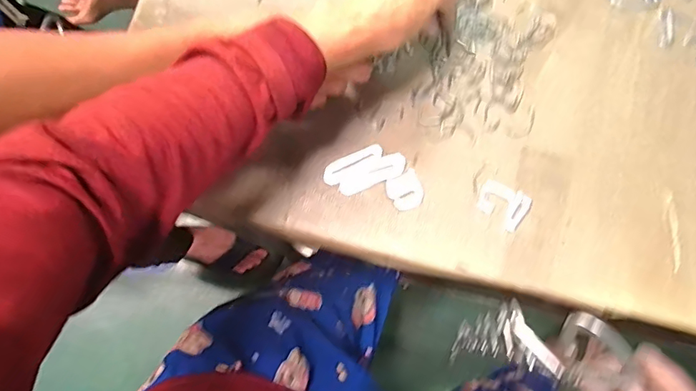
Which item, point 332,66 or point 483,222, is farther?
point 483,222

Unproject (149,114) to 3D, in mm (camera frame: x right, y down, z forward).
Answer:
(-114, -47, 294)

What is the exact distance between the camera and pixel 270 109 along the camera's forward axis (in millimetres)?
340

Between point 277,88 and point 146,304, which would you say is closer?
point 277,88

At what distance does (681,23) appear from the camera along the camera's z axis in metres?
0.435

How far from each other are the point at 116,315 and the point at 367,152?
3.337 feet

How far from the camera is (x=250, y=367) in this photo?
46.7 centimetres

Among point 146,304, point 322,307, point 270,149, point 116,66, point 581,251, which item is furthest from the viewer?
point 146,304

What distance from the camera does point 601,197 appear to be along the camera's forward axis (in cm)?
41.2

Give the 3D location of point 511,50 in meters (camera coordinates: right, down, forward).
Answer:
(0.155, -0.137, 0.447)

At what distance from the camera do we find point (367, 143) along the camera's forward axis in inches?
17.39

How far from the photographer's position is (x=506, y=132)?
43.0cm

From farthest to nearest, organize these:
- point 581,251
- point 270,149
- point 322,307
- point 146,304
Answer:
point 146,304 → point 322,307 → point 270,149 → point 581,251

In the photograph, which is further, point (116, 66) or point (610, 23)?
point (610, 23)

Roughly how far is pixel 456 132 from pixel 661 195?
0.618 feet

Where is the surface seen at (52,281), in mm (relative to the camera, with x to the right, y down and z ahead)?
(-134, 39, 238)

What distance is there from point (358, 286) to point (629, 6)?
1.415ft

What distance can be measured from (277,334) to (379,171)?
0.196 metres

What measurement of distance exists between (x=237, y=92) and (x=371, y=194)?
156 millimetres

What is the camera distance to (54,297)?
24.2cm

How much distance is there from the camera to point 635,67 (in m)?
0.432

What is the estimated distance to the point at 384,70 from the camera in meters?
0.457

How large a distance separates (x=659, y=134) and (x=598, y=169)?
0.068 meters
